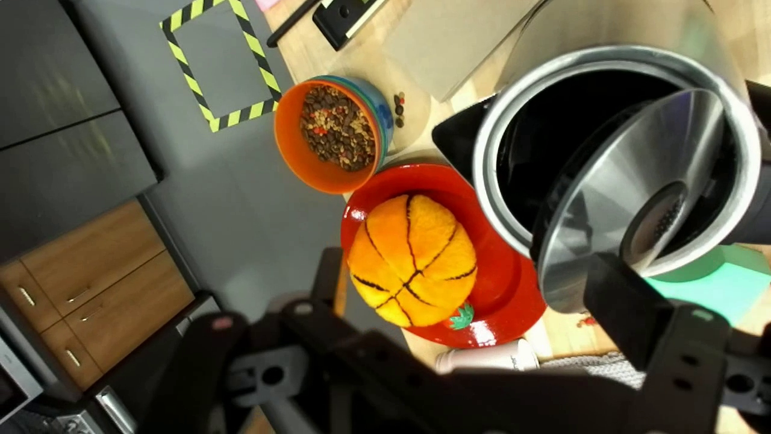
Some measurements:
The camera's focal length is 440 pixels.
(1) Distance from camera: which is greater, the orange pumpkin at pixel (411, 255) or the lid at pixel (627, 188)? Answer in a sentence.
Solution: For the orange pumpkin at pixel (411, 255) versus the lid at pixel (627, 188), the deeper object is the orange pumpkin.
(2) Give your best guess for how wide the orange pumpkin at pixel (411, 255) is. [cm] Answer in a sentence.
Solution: The width across the orange pumpkin at pixel (411, 255) works out to 13.5 cm.
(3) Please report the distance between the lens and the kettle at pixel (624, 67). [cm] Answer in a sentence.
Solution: The distance between the lens and the kettle at pixel (624, 67) is 18.0 cm.
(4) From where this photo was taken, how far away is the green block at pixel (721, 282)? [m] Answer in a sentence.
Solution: The green block at pixel (721, 282) is at a depth of 0.387 m.
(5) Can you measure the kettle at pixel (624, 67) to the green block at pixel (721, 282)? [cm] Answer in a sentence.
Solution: The straight-line distance between the kettle at pixel (624, 67) and the green block at pixel (721, 282) is 30.9 cm.
